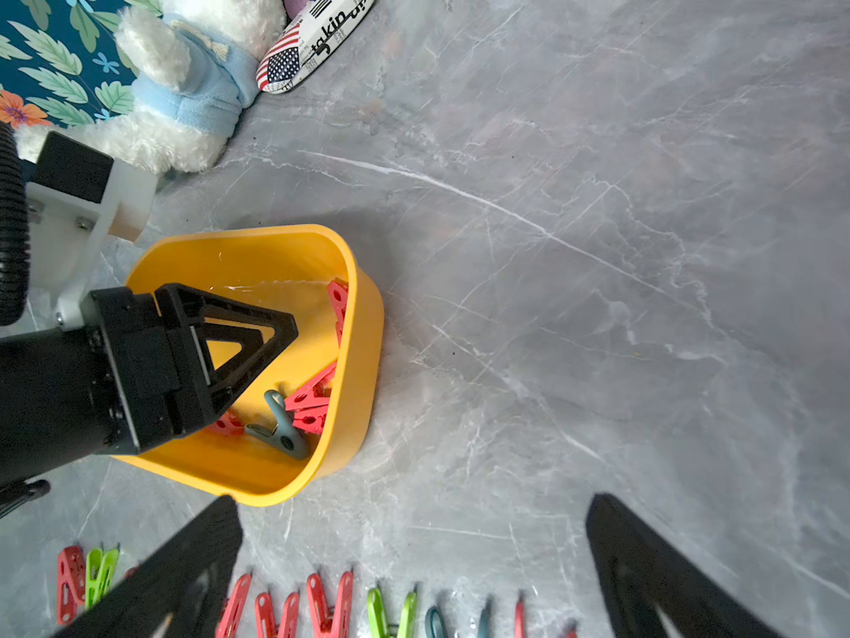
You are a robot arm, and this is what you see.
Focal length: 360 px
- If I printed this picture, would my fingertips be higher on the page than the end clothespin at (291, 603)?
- yes
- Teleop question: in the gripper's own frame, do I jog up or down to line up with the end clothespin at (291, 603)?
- down
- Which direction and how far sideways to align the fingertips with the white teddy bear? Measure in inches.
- left: 7.7 inches
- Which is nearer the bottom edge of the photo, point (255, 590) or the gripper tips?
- point (255, 590)
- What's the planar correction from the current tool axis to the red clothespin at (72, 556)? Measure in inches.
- left: 12.3 inches; down: 9.9 inches
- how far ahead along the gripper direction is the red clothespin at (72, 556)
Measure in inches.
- 5.4 inches
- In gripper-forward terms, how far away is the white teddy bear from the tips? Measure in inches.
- 13.0 inches
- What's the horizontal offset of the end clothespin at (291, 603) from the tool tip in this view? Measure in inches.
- left: 3.0 inches
